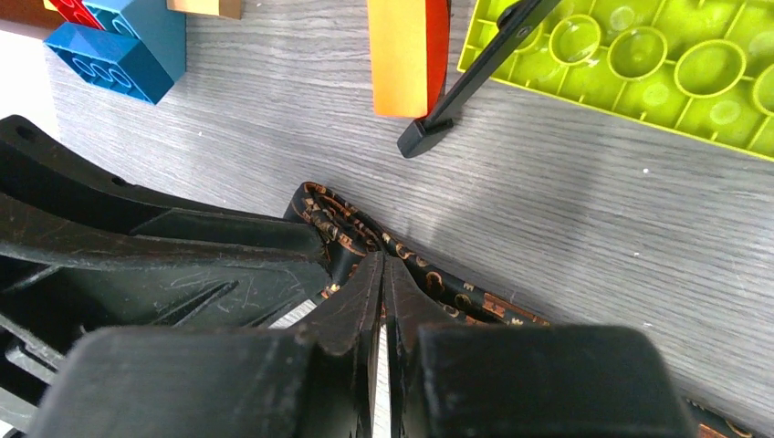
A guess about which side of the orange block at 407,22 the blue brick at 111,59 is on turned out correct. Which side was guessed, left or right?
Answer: Left.
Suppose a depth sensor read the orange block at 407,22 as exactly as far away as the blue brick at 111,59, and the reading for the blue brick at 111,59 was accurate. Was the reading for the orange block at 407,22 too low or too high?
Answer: Too high.
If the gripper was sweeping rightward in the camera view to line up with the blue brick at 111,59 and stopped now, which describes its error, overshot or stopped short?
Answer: Overshot.
